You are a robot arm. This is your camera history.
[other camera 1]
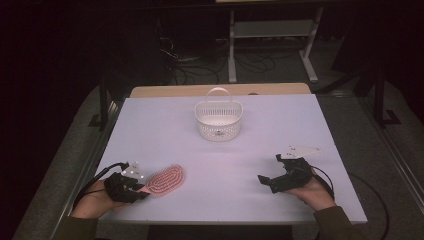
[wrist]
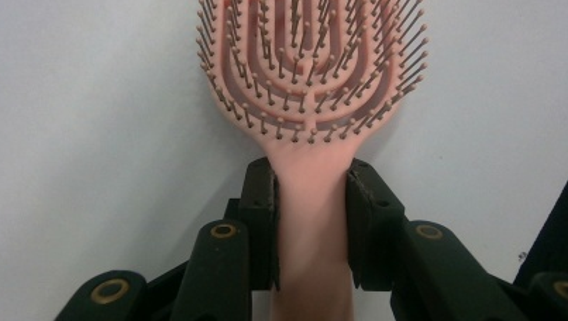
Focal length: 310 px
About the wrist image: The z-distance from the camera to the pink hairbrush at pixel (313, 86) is 3 in.
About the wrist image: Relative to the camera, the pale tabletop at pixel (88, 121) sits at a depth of 5 in.
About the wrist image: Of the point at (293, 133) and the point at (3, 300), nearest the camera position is the point at (293, 133).
